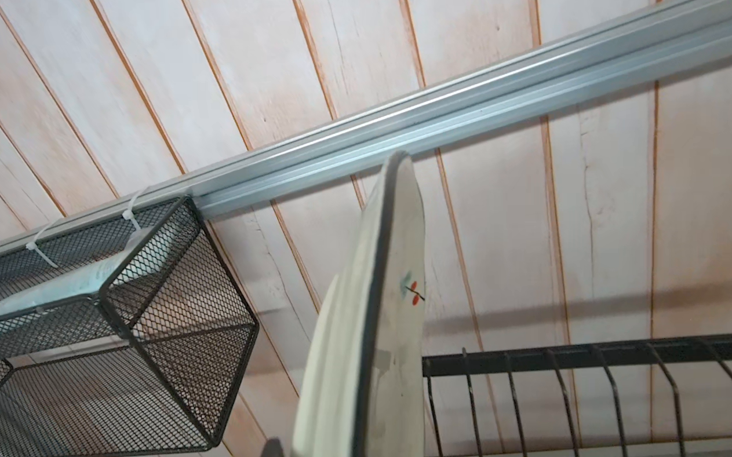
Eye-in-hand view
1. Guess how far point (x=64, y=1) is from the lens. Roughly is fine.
About 26 cm.
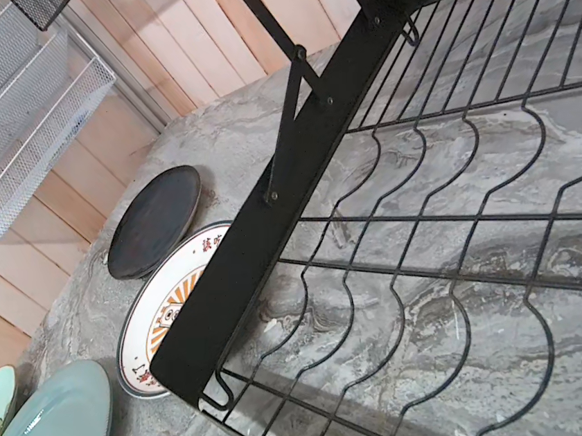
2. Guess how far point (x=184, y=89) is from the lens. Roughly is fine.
About 83 cm.
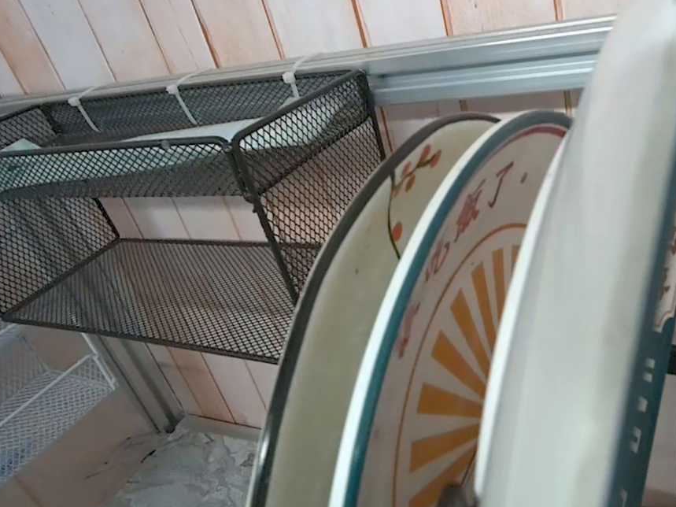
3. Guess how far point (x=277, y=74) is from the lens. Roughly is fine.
About 37 cm.
